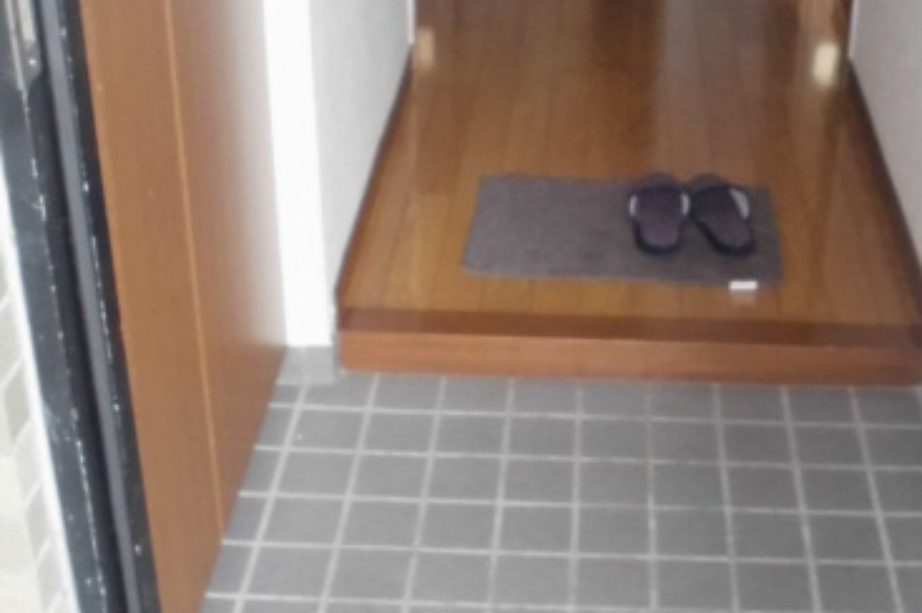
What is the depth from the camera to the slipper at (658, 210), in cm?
264.4
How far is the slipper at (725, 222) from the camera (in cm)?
264.6
